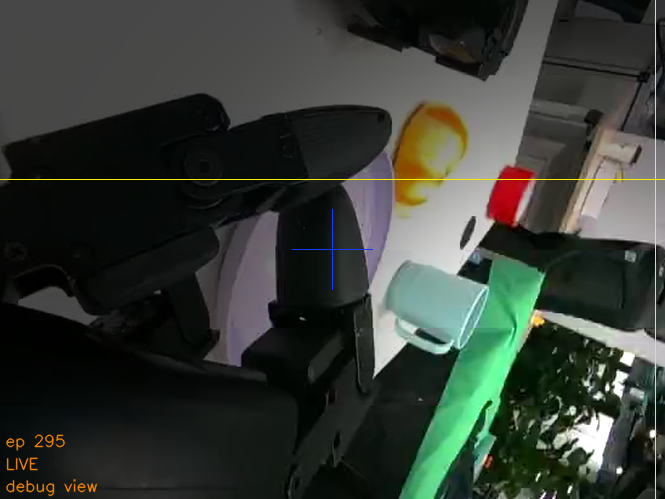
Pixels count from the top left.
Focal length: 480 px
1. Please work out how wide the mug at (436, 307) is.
The physical width of the mug at (436, 307) comes out to 114 mm.
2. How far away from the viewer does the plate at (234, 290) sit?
Looking through the camera, the plate at (234, 290) is about 275 mm away.
